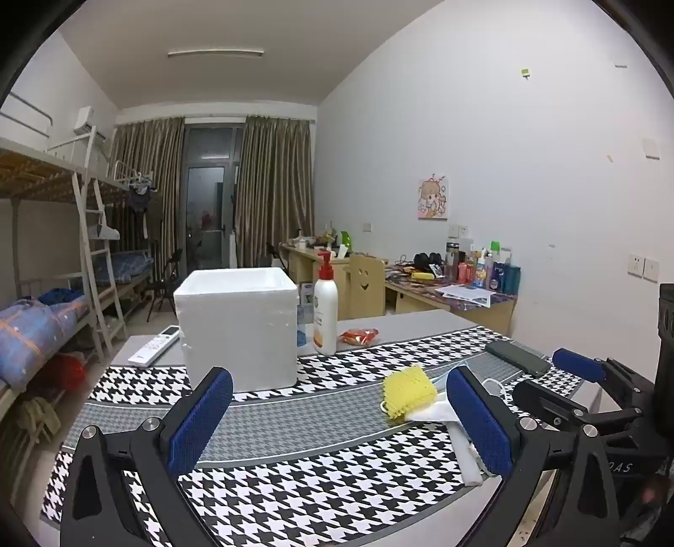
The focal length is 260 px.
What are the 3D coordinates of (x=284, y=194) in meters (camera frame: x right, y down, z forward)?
(-0.818, -1.508, 3.694)

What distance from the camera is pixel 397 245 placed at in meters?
2.085

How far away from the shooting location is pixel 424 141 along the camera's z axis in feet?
5.332

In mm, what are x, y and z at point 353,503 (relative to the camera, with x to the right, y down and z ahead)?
(14, 202, 189)

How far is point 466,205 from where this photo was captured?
54.75 inches

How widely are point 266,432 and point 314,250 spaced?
2606 mm

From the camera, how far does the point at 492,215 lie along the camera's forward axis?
1.232 metres

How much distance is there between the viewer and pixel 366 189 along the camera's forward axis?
2.459 meters

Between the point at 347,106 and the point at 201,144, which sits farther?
the point at 201,144

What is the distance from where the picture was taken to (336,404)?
350mm

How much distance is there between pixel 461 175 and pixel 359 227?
138.0 centimetres

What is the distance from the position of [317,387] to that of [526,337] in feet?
3.999

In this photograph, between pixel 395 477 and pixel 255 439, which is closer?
pixel 395 477

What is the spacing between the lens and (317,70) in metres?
2.439

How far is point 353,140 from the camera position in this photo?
2.590 m

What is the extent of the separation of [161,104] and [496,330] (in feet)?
16.028

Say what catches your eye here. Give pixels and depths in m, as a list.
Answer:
- black phone (518, 358): 0.448 m
- red packet (359, 335): 0.546 m
- yellow sponge (407, 391): 0.324 m
- white pump bottle (325, 303): 0.473 m
- remote (154, 345): 0.419 m
- houndstooth table runner (295, 497): 0.192 m
